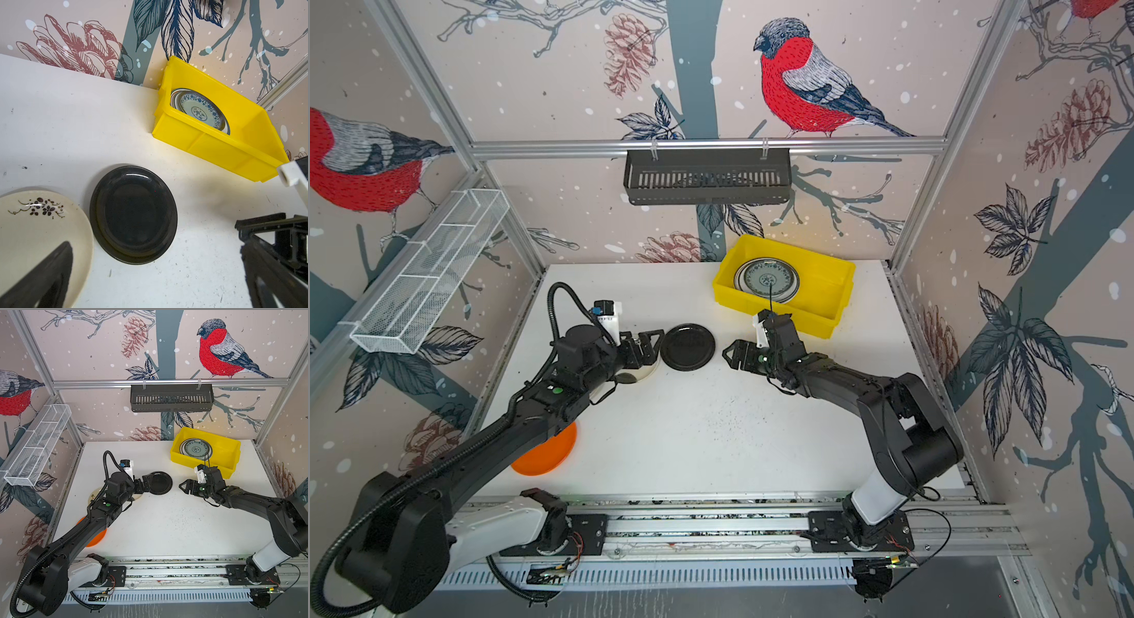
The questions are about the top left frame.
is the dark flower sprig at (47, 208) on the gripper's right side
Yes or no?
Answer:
no
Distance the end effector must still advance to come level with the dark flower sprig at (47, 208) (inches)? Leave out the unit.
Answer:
5.0
